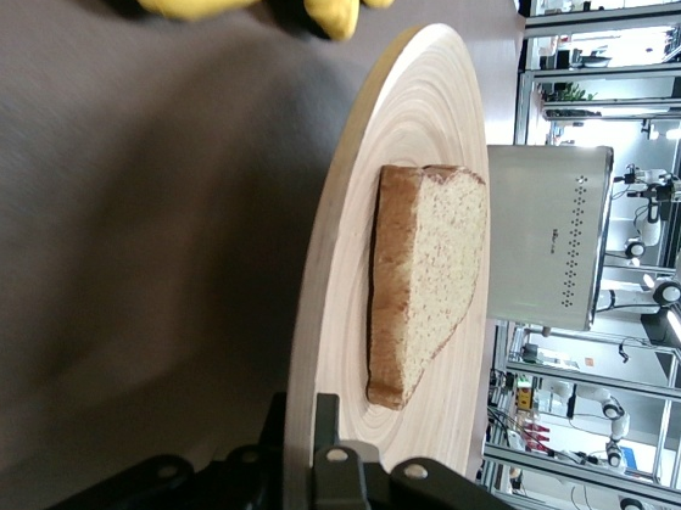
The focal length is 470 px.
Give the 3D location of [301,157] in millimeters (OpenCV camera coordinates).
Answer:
(-19, -47, 231)

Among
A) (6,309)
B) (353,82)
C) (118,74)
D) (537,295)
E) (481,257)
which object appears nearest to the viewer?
(6,309)

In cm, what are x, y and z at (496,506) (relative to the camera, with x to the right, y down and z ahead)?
(3.3, 5.3, 9.8)

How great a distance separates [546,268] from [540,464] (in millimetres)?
956

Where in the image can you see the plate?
(342, 268)

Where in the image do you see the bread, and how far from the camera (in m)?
[428, 274], 0.237 m

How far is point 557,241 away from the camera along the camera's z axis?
614mm

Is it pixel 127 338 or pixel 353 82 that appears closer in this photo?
pixel 127 338

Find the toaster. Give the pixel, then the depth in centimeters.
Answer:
(546,236), 61.9 centimeters

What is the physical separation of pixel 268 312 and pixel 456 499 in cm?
13.1

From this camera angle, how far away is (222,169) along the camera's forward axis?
0.575 feet

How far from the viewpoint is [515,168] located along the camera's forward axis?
0.628 m

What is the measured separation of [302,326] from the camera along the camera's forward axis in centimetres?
11.8

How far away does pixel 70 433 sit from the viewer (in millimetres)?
124

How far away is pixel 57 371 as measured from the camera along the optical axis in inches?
4.73

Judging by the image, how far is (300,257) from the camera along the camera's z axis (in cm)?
23.9

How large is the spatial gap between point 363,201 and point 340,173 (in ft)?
0.239

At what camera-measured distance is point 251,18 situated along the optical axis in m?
0.183

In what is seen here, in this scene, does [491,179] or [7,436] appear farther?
[491,179]

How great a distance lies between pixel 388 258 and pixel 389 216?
0.019m
